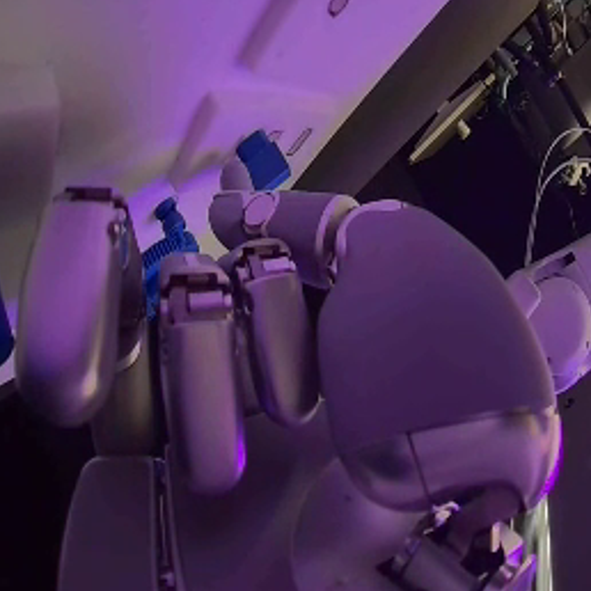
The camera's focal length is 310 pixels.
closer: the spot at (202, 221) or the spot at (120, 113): the spot at (120, 113)
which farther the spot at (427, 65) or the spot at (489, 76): the spot at (489, 76)
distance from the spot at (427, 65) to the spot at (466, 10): 6.9 centimetres
